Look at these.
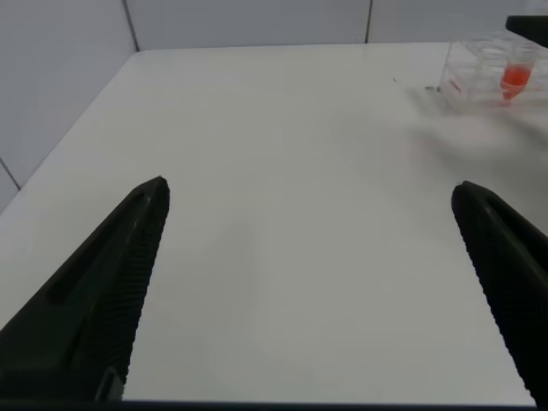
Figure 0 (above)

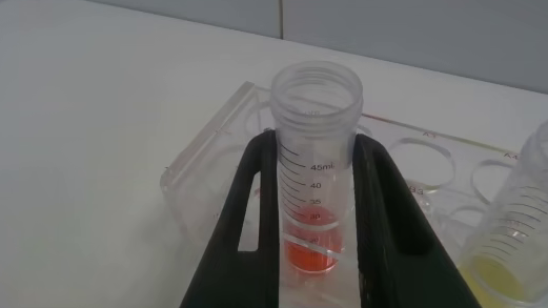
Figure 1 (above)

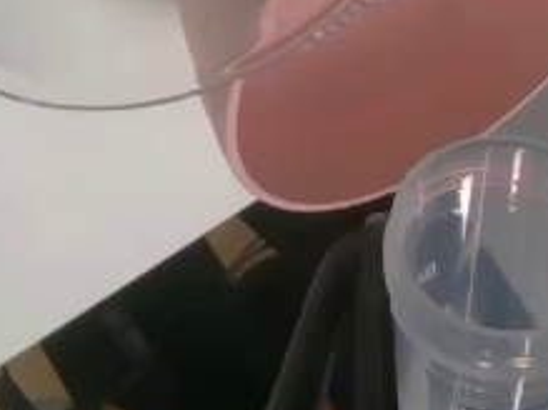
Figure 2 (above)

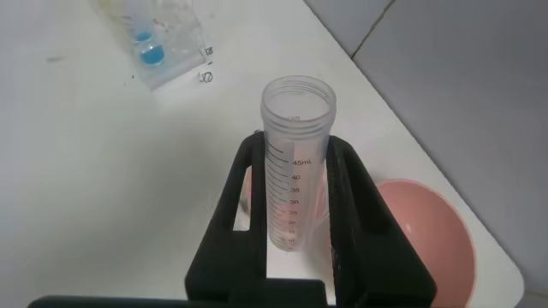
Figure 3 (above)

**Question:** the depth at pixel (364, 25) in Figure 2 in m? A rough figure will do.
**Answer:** 0.29

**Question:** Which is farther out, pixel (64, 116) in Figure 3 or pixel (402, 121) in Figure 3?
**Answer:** pixel (402, 121) in Figure 3

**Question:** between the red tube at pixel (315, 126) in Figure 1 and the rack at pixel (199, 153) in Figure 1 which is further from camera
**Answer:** rack

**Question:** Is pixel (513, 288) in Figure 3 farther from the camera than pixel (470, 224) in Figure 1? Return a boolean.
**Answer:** true

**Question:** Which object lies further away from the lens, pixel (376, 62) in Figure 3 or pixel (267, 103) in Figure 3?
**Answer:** pixel (376, 62) in Figure 3

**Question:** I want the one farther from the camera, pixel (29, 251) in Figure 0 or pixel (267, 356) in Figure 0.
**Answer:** pixel (29, 251) in Figure 0

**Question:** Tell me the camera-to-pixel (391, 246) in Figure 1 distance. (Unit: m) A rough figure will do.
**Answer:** 0.08

